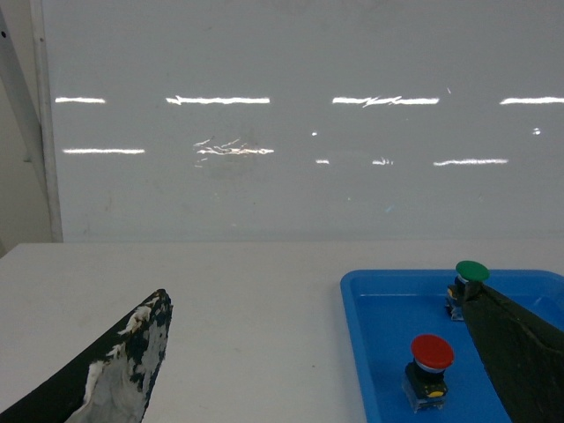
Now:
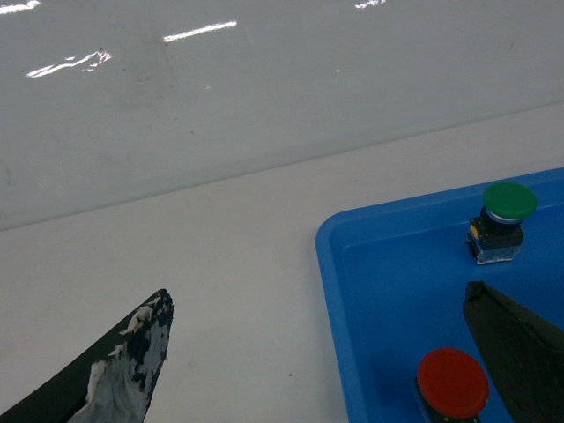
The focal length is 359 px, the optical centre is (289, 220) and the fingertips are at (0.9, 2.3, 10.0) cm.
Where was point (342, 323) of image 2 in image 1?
[359, 331]
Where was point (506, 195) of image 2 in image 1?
[471, 266]
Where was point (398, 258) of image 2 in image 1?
[397, 309]
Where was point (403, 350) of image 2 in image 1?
[397, 362]
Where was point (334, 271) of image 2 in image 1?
[354, 302]
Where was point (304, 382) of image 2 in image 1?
[324, 372]
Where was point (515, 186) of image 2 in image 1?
[476, 263]
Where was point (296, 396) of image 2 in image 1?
[317, 379]
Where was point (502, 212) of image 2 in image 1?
[469, 276]
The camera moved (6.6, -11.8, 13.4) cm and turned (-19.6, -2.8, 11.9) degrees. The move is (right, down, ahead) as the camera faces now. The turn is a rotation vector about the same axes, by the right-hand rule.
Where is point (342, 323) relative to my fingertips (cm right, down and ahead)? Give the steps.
Same point in image 1: (359, 331)
Lens distortion: small
Corrected for the turn = (359, 331) rotated by (19.6, 2.8, -11.9) degrees = (383, 188)
Disparity in y = 188 - 323 = -135 px
Pixels from centre = 188 - 220 = -32 px
Depth = (focal length * move down - pixels from centre * move ahead) / disparity = (359 * (-11.8) - (-32) * 13.4) / (-135) = (-4236.2 - (-428.8)) / (-135) = -3807.4 / (-135) = 28.2 cm
Right of the camera = (x - centre x) * depth / focal length = (342 - 289) * 28.2 / 359 = 4.2 cm
Down from the camera = (y - centre y) * depth / focal length = (323 - 220) * 28.2 / 359 = 8.1 cm
Offset = (right, down, depth) - fingertips = (4.2, 8.1, 28.2) - (0.9, 2.3, 10.0) = (3.3, 5.8, 18.2) cm
If I closed now, would that point be between the fingertips? no
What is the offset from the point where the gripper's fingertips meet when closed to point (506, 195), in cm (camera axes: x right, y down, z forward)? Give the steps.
Same point in image 1: (471, 266)
Lens distortion: small
Corrected for the turn = (471, 266) rotated by (19.6, 2.8, -11.9) degrees = (493, 99)
Disparity in y = 99 - 195 = -96 px
Pixels from centre = 99 - 220 = -121 px
Depth = (focal length * move down - pixels from centre * move ahead) / disparity = (359 * (-11.8) - (-121) * 13.4) / (-96) = (-4236.2 - (-1621.4)) / (-96) = -2614.8 / (-96) = 27.2 cm
Right of the camera = (x - centre x) * depth / focal length = (506 - 289) * 27.2 / 359 = 16.4 cm
Down from the camera = (y - centre y) * depth / focal length = (195 - 220) * 27.2 / 359 = -1.9 cm
Offset = (right, down, depth) - fingertips = (16.4, -1.9, 27.2) - (0.9, 2.3, 10.0) = (15.5, -4.2, 17.2) cm
If I closed now, would that point be between the fingertips? no
